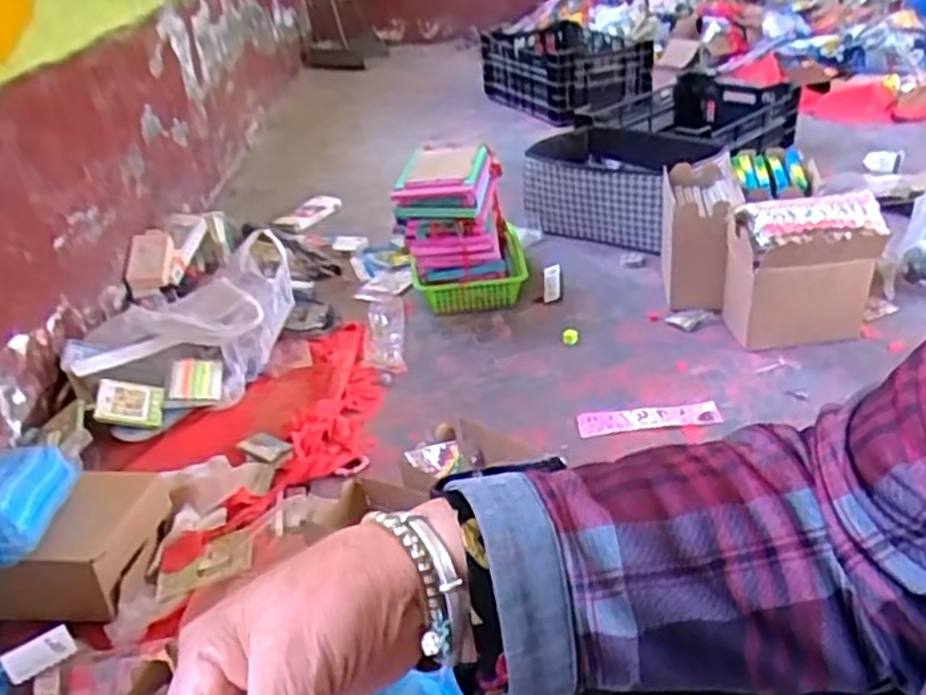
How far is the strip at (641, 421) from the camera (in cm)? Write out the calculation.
Edges: (576, 426), (720, 413)
True size ≈ 24.1 cm
Size in pixels = √((720 − 576)² + (426 − 413)²) = 145 px
Focal length ≈ 790 px
Depth = focal length × true size / size in pixels = 790 × 24.1 / 145 = 131.3 cm
